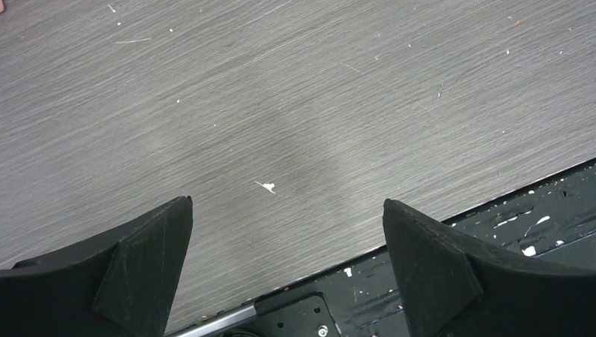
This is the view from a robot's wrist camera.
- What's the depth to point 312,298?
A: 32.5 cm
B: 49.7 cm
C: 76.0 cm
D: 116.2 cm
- A
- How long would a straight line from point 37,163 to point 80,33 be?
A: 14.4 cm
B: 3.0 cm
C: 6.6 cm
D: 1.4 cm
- A
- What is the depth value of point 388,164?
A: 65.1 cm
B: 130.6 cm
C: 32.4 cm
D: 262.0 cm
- C
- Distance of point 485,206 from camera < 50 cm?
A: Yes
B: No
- A
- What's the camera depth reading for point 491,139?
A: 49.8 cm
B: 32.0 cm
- B
